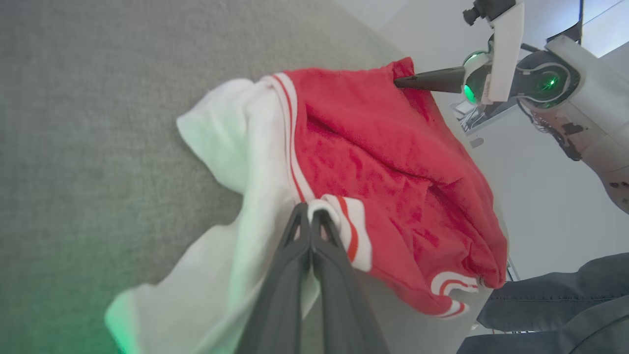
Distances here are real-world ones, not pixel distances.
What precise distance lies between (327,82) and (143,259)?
170 mm

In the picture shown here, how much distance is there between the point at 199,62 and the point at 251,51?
1.77 inches

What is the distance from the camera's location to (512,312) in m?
0.754

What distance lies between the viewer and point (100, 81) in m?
0.104

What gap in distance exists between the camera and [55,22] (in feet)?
0.339

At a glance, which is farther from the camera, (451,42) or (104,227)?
(451,42)

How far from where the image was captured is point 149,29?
0.430 feet

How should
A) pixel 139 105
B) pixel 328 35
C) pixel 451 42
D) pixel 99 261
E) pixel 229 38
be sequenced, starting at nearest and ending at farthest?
pixel 99 261 → pixel 139 105 → pixel 229 38 → pixel 328 35 → pixel 451 42

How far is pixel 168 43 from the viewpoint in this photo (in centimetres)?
13.4

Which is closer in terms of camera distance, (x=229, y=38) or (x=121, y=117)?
(x=121, y=117)

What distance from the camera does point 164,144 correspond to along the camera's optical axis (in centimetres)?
10.9

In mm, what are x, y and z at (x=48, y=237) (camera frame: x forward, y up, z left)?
(75, -23, 88)

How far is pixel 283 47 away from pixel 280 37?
12 millimetres

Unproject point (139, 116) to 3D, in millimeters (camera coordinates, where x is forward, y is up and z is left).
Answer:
(107, 24, 79)

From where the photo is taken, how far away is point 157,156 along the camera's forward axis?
105mm

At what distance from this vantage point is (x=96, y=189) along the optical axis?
0.288 ft

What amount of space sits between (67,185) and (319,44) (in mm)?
225

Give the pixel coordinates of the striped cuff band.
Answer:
(344,221)
